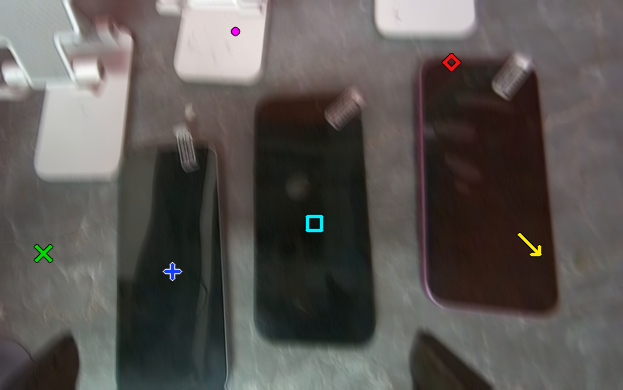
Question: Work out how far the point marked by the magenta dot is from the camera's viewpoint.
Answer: 24.0 cm

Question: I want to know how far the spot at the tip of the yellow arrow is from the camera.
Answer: 23.3 cm

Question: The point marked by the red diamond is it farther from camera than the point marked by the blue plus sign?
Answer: Yes

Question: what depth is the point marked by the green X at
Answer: 21.0 cm

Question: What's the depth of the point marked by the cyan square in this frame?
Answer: 22.4 cm

